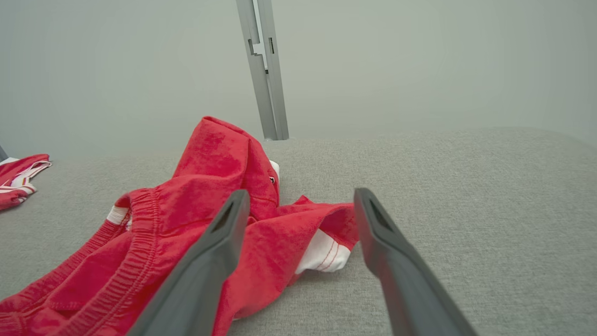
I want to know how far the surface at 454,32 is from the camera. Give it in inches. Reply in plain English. About 23.5 inches.
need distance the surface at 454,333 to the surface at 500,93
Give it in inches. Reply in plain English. I get 30.8 inches.
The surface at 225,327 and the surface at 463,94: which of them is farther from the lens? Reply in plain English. The surface at 463,94 sits farther back.
